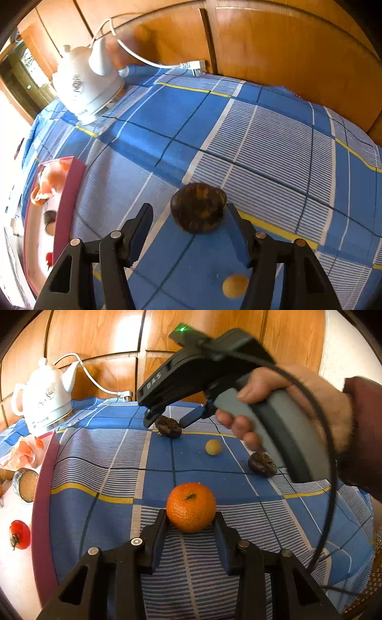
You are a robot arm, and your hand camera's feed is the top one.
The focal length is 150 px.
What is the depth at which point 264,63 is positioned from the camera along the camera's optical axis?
0.623 ft

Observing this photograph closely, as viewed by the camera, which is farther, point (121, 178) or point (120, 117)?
point (120, 117)

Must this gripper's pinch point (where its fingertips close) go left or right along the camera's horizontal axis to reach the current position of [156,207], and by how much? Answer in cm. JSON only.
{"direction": "left", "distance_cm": 3.4}

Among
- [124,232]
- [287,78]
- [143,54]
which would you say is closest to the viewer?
[124,232]

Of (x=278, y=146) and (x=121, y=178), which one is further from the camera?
(x=121, y=178)

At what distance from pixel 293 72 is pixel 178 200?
11.01 inches

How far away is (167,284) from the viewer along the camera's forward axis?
0.110 metres

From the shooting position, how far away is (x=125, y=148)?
194 mm

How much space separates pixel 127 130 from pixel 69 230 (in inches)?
7.05

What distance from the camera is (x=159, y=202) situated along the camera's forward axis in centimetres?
15.3

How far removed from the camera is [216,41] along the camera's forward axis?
19.8 cm

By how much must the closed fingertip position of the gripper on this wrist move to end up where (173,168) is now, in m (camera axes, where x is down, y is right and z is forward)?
(-0.034, -0.017, 0.038)

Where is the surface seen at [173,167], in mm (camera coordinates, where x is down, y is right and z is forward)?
(2, -16, 167)

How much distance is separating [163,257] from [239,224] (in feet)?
0.288

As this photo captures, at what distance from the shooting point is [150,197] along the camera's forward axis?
0.516 feet

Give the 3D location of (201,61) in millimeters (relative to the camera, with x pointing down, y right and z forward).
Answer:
(-207, 26, 234)

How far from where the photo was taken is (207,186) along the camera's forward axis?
0.415 ft

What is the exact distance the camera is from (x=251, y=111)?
0.603ft

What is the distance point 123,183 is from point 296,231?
0.204m

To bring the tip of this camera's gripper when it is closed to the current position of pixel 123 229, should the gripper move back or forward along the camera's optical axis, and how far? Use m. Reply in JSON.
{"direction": "back", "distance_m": 0.050}

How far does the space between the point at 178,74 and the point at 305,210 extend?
0.327 metres

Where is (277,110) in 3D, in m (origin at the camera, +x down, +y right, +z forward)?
(-0.082, 0.132, 0.176)

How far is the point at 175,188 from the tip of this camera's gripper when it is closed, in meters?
0.033

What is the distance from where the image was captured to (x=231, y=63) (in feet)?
0.747

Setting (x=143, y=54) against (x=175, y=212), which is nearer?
(x=175, y=212)

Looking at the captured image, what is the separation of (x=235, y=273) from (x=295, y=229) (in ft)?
0.244

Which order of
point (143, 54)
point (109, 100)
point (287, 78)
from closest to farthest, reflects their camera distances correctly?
point (287, 78)
point (109, 100)
point (143, 54)
